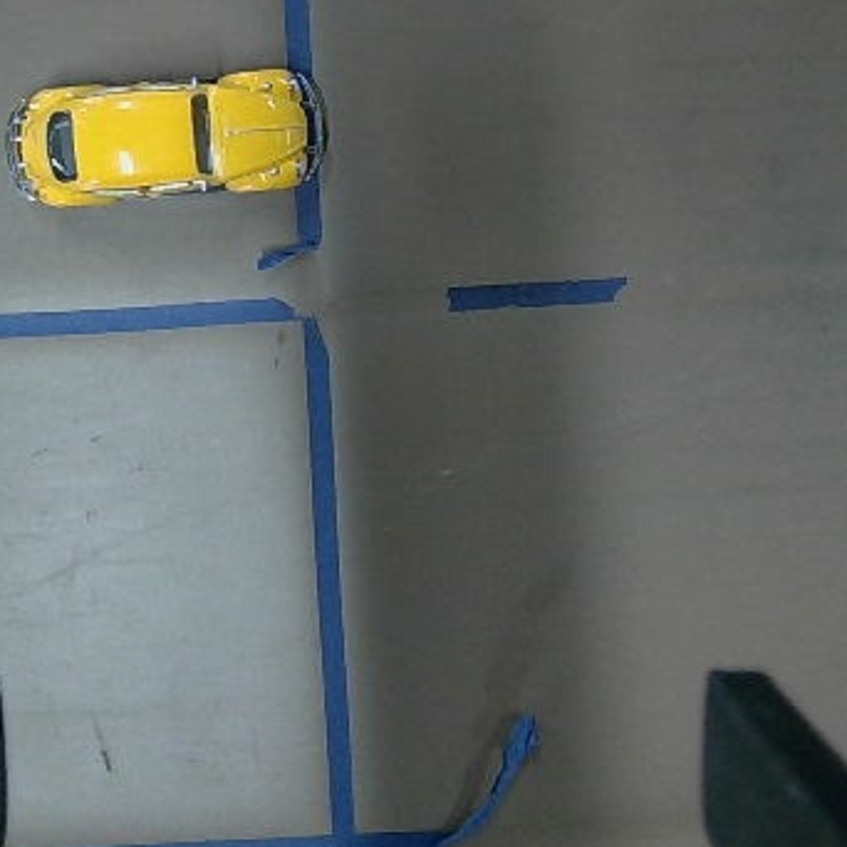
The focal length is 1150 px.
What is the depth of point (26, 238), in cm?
48.7
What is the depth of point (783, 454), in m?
0.49
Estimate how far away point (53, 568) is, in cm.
50.0
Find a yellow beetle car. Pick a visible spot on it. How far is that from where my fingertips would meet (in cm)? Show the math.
Where the fingertips would meet: pixel (360, 686), depth ≈ 16.0 cm
Yellow beetle car: pixel (246, 132), depth ≈ 44.7 cm
Ahead = object depth − fingertip depth = 44.7 − 16.0 = 28.7 cm
Right of the fingertips ≈ -2.3 cm
Down from the fingertips ≈ -11.2 cm
Distance = √(ahead² + right² + down²) = √(28.7² + (-2.3)² + (-11.2)²) = 30.9 cm
